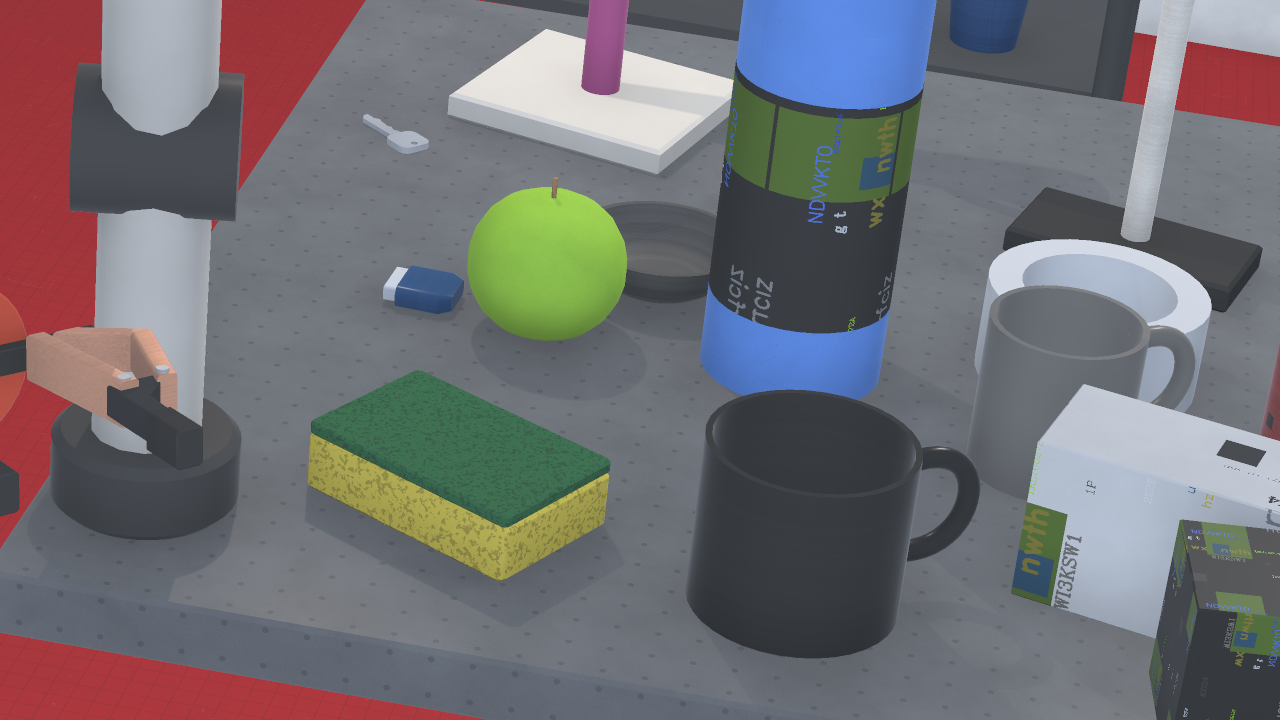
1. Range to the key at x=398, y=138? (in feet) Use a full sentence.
In camera coordinates, the key at x=398, y=138 has a depth of 6.0 feet.
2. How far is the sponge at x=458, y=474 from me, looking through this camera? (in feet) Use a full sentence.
The distance from the camera to the sponge at x=458, y=474 is 4.8 feet.
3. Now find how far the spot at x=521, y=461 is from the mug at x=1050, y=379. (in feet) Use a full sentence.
Between the mug at x=1050, y=379 and the spot at x=521, y=461, the distance is 0.8 feet.
